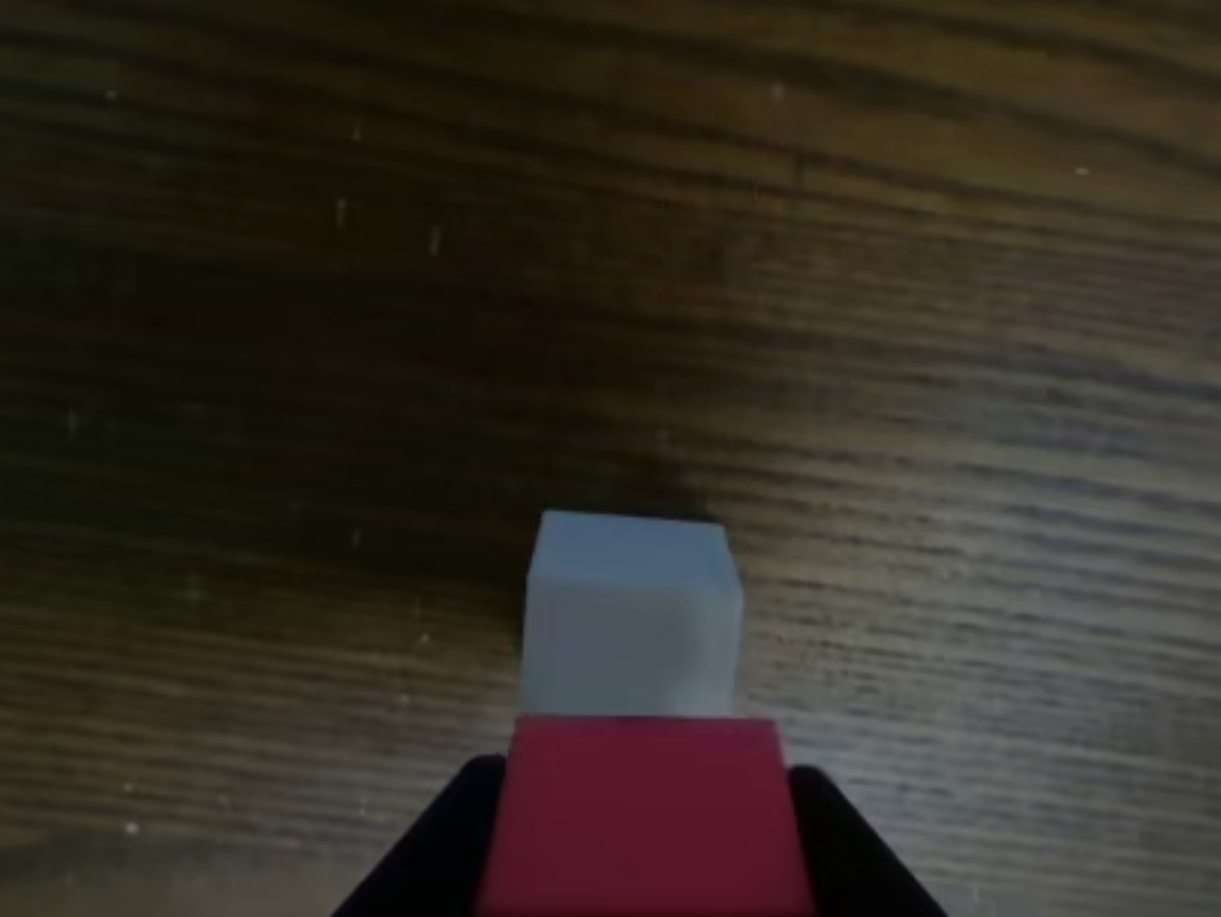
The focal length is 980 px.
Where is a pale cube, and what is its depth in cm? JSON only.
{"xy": [630, 617], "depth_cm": 11.8}
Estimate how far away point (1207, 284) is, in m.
0.134
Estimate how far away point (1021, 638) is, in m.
0.146
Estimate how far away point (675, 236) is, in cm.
13.1
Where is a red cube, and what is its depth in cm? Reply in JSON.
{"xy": [645, 834], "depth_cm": 8.0}
